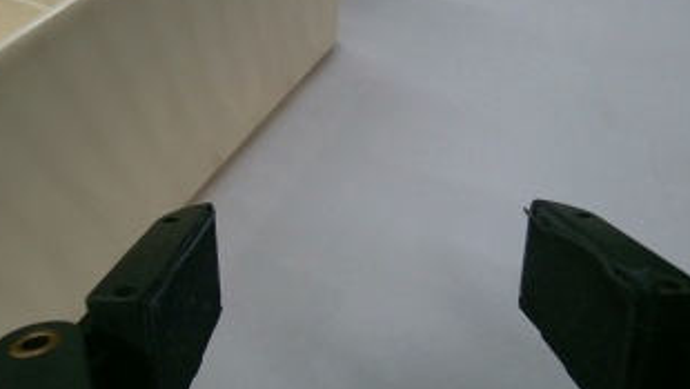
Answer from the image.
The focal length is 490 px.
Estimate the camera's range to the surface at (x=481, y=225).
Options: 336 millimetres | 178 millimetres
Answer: 178 millimetres
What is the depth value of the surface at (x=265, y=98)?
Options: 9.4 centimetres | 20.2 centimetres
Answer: 20.2 centimetres
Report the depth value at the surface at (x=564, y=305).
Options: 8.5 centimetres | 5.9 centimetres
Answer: 8.5 centimetres
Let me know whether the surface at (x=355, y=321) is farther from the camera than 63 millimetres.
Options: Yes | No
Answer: Yes
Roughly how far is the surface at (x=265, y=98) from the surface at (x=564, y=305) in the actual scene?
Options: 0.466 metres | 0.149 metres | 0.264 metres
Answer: 0.149 metres
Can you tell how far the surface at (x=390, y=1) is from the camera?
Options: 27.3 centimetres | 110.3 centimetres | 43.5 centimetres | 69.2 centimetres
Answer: 27.3 centimetres
